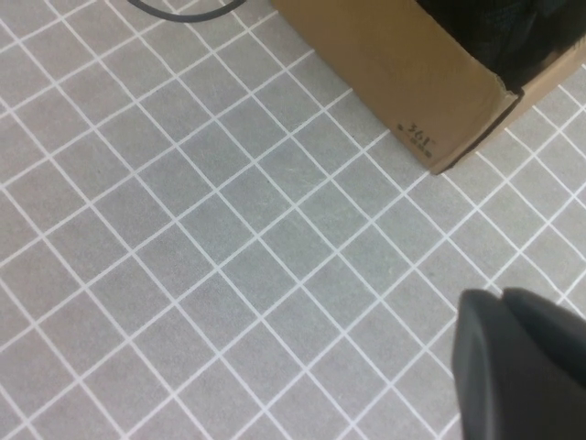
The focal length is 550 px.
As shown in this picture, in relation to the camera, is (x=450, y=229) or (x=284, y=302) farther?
(x=450, y=229)

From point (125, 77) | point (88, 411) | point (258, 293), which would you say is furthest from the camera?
point (125, 77)

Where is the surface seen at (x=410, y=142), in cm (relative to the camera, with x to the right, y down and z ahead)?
(10.5, -7.0, 46.2)

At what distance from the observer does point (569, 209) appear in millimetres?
474

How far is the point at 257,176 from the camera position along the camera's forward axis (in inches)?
17.19

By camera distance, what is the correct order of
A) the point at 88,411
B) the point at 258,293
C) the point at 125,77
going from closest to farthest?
the point at 88,411
the point at 258,293
the point at 125,77

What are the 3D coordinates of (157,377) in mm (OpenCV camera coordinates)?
(-86, 103, 375)

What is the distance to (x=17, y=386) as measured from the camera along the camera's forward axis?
360 millimetres

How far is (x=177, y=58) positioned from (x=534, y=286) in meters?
0.34

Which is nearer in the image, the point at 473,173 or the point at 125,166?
the point at 125,166

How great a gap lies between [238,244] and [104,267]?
0.10 m

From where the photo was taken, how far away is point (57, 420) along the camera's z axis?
35.7 cm

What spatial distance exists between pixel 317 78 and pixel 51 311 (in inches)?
11.06

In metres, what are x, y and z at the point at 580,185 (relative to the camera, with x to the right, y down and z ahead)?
(0.257, -0.035, 0.484)

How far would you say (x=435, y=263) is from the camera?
437mm

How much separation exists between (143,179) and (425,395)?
26.3cm

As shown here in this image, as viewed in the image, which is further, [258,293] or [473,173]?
[473,173]

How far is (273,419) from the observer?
37.8cm

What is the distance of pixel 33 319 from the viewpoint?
375 mm

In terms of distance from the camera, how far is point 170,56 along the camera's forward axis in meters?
0.46

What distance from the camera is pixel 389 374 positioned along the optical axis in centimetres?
40.2

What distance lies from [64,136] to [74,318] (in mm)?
140

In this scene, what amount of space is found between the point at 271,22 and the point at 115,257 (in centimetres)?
24.7
